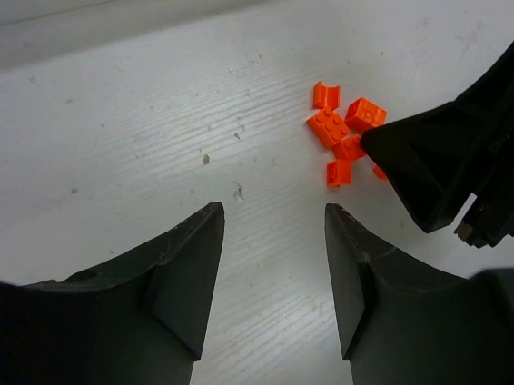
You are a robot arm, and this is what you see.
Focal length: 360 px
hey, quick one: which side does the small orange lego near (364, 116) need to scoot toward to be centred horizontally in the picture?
left
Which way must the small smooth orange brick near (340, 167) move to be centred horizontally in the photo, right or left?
left
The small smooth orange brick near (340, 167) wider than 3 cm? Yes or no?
no
